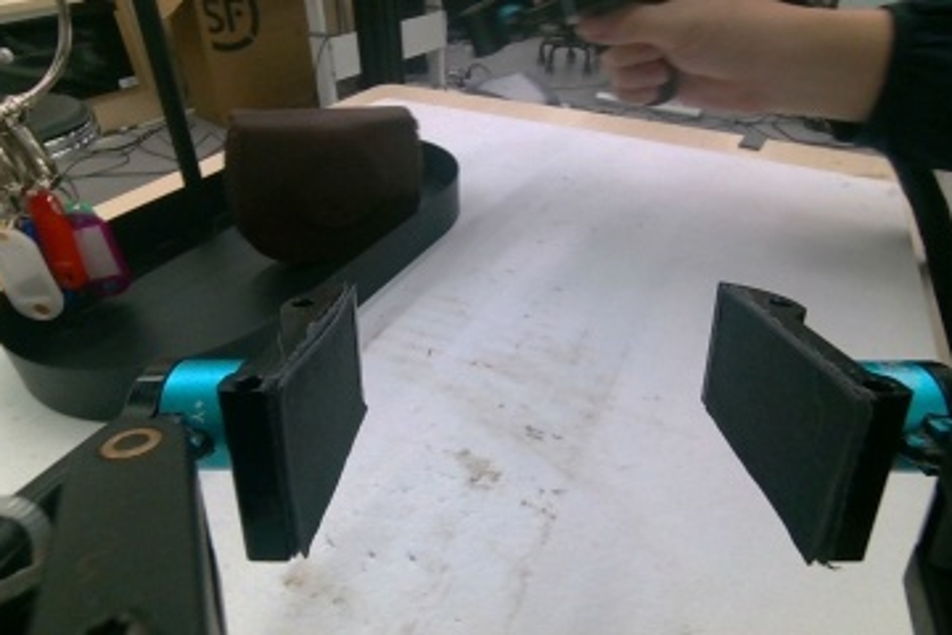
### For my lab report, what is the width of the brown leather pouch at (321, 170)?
10.8 cm, roughly.

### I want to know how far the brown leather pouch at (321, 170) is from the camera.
The depth is 31.6 cm.

